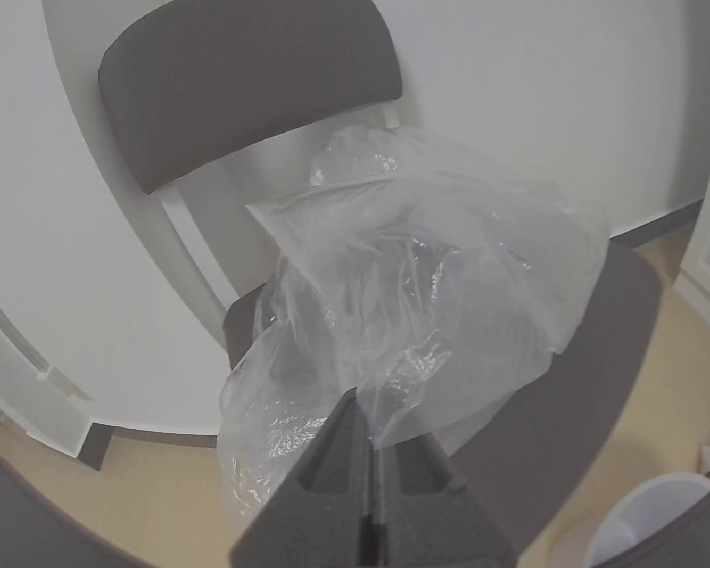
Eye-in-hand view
Seen from the camera, which is farther off, the spot at pixel [199, 314] or the spot at pixel [620, 264]? The spot at pixel [199, 314].
Could you figure out which of the spot at pixel [616, 181] and the spot at pixel [575, 90] is farther away? The spot at pixel [616, 181].
Could you estimate how far the spot at pixel [455, 94] is from the camera? No need to be exact. Say it as you would aloud. Four hundred six millimetres.
Tell me the distance from the viewpoint to the spot at pixel [463, 92]. No need to be exact. Say it as you would aloud. Four hundred four millimetres.
Depth to the spot at pixel [191, 270], please. No need to be exact. Say it as you would aloud. Three hundred forty millimetres.
